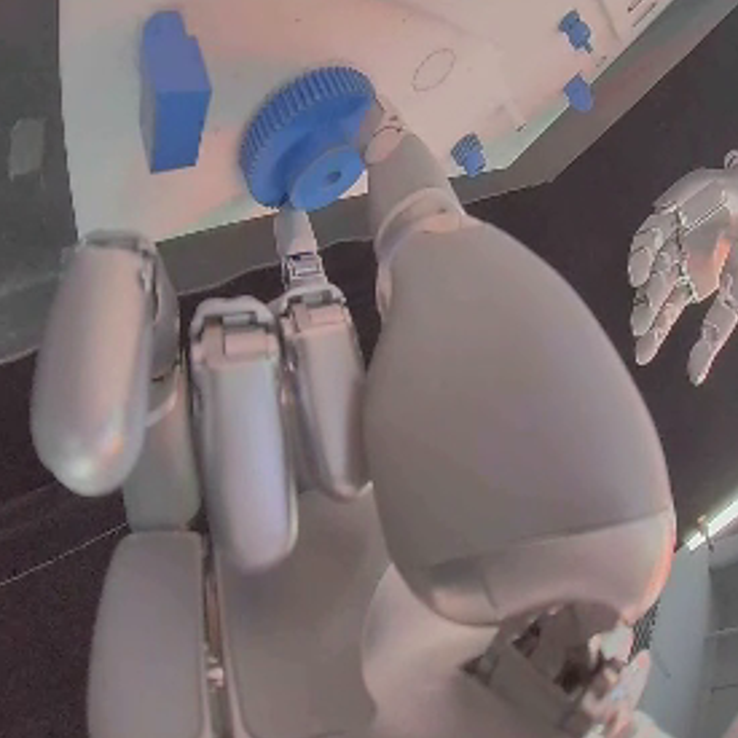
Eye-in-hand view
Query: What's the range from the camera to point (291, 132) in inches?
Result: 4.3 in
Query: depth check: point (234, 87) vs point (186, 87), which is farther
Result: point (234, 87)
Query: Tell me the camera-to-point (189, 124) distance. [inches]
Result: 2.6 in
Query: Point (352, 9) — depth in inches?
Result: 3.5 in
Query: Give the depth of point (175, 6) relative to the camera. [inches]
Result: 2.4 in
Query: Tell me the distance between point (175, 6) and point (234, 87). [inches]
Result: 1.3 in
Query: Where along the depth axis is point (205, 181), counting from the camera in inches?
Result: 5.0 in
